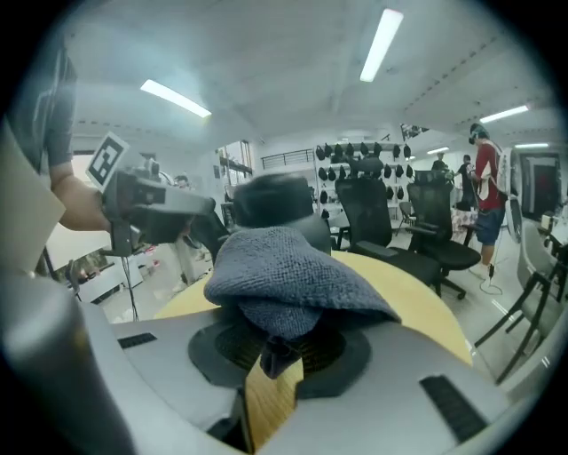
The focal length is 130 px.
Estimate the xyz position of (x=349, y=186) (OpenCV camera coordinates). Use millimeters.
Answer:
(484, -344, 919)

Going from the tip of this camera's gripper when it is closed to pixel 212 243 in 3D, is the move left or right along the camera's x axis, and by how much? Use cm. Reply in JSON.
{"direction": "left", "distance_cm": 71.1}

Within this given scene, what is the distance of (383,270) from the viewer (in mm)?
286

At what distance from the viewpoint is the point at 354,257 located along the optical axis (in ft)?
1.228

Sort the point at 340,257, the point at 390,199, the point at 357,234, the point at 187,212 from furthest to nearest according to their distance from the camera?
1. the point at 390,199
2. the point at 357,234
3. the point at 340,257
4. the point at 187,212

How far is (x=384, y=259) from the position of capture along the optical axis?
19.97 inches

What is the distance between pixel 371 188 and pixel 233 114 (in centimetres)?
288.4

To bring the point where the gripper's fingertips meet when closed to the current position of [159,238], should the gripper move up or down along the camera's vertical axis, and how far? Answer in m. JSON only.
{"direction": "up", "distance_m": 0.043}

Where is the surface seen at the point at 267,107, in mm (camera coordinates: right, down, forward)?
(-368, -2728, 2321)

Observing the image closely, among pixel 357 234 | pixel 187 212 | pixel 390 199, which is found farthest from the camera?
pixel 390 199

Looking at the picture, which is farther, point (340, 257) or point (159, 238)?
point (340, 257)

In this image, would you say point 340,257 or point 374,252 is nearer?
point 340,257

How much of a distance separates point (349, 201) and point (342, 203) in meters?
0.063

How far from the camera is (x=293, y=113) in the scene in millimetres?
2630

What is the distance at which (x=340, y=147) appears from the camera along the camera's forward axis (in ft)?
7.234

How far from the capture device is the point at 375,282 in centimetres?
26.2

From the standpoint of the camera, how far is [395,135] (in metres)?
2.353

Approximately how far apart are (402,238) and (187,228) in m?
3.221

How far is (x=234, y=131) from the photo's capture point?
9.572 ft

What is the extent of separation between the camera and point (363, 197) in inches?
36.69

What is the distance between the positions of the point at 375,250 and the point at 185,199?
0.720 meters

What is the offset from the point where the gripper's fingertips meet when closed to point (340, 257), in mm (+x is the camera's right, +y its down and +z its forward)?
(178, 23, 284)

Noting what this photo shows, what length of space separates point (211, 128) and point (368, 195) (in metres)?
3.731

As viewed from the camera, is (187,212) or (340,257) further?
(340,257)

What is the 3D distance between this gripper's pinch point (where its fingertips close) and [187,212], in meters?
0.151

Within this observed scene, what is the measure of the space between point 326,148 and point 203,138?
327.6cm

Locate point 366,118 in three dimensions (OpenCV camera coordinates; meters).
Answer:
(2.096, -2.886, 2.488)
